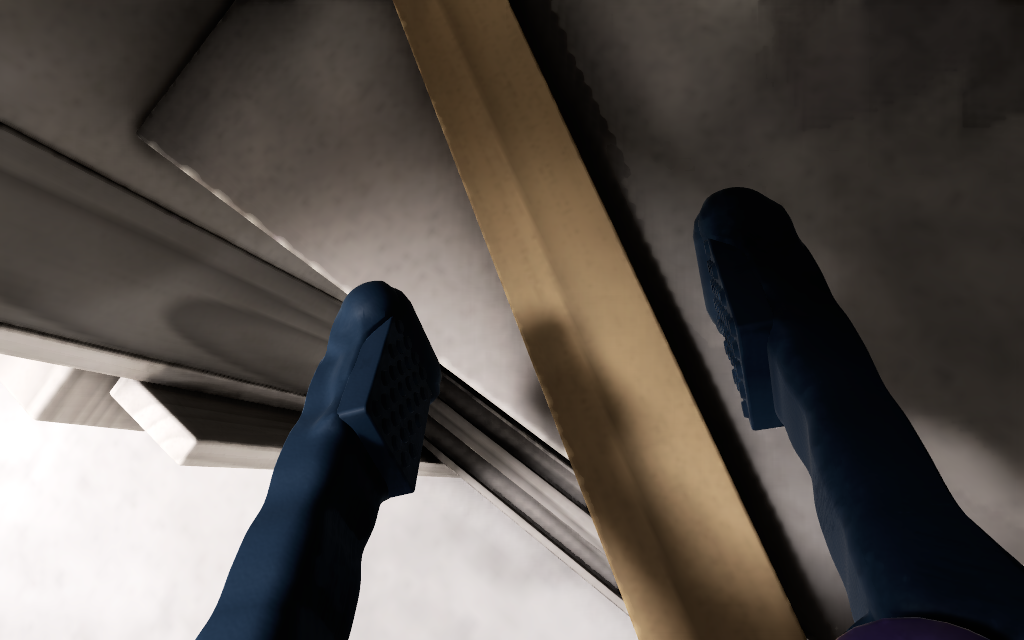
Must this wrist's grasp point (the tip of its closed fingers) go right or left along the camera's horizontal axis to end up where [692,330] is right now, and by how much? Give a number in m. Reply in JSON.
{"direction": "right", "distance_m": 0.039}

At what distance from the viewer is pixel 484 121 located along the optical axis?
19.0cm

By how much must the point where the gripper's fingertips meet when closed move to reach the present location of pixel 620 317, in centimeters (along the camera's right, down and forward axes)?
(1.8, 0.3, 2.9)

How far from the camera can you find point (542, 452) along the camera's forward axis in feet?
1.77

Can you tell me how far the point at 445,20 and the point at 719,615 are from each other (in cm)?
18.4

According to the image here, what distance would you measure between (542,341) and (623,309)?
0.02 metres

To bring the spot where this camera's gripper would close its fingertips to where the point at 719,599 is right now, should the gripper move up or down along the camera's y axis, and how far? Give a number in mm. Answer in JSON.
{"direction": "down", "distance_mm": 66}

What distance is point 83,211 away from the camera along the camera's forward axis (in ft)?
0.81

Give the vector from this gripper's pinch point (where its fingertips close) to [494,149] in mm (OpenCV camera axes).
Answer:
(-15, -46, 51)

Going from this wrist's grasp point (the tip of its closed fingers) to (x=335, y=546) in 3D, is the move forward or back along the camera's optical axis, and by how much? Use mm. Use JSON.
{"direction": "back", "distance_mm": 41}

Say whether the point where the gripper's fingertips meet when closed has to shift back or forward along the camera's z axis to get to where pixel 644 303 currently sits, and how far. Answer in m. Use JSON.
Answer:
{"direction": "forward", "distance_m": 0.028}

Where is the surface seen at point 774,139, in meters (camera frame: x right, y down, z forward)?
(0.073, -0.050, 0.177)

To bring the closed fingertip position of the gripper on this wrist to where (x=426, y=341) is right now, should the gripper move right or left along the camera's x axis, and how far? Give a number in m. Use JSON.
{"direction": "left", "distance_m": 0.028}

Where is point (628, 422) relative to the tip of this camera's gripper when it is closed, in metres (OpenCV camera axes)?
(0.019, 0.029, 0.022)

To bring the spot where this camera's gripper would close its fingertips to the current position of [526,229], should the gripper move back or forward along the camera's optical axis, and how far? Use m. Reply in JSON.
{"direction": "forward", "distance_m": 0.042}

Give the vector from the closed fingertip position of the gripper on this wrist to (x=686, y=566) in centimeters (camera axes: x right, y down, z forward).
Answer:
(3.0, 6.0, 1.0)

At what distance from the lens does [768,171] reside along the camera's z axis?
0.18 meters

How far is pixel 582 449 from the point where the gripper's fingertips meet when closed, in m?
0.04

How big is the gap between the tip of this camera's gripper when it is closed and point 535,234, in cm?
4.5
